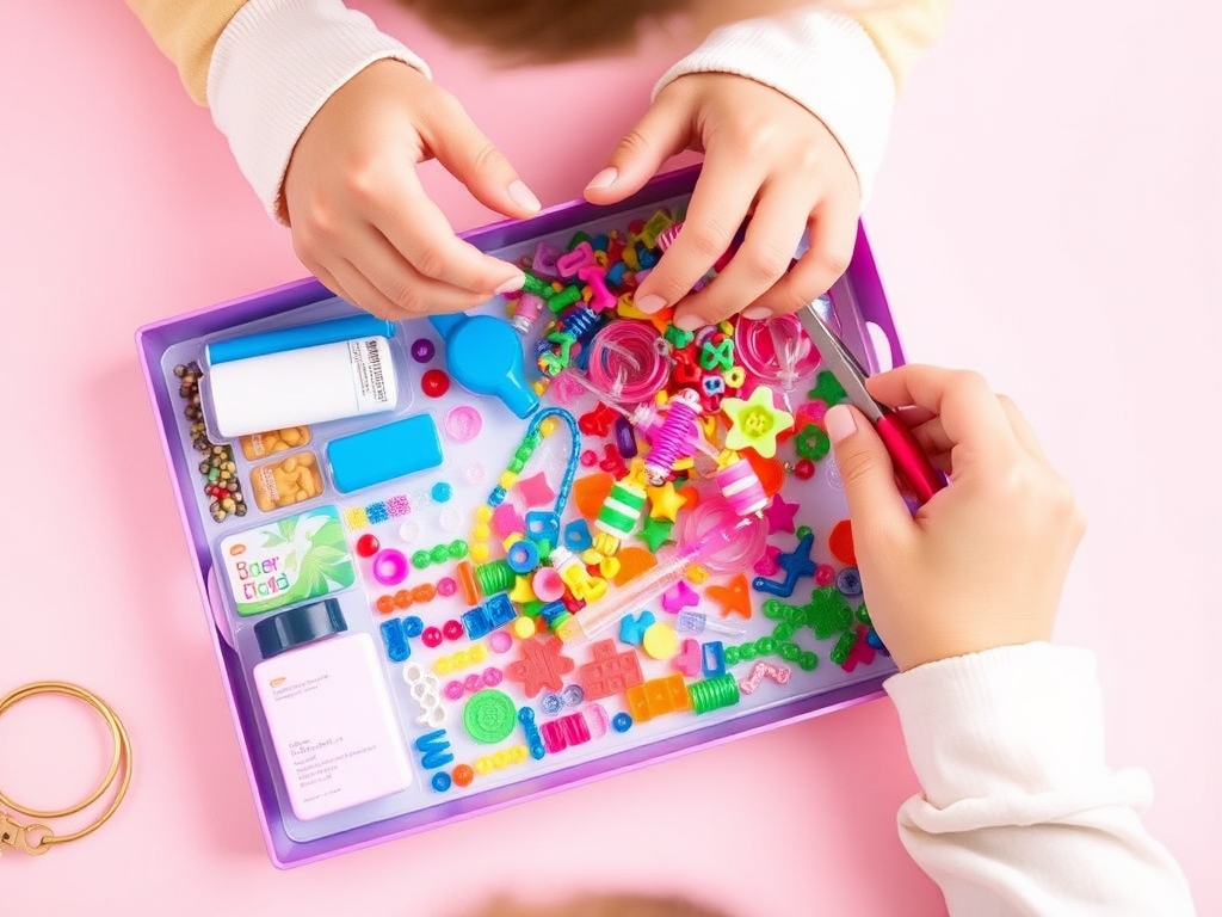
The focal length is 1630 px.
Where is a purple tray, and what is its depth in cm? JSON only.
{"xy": [532, 785], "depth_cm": 78.7}
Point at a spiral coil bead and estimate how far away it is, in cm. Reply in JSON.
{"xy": [672, 436], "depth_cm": 77.6}
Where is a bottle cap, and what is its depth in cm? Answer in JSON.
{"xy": [298, 626], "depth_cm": 77.5}
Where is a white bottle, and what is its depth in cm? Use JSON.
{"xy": [327, 712], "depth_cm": 77.6}
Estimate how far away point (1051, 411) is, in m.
0.834
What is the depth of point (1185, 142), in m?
0.852
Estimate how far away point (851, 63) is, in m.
0.760
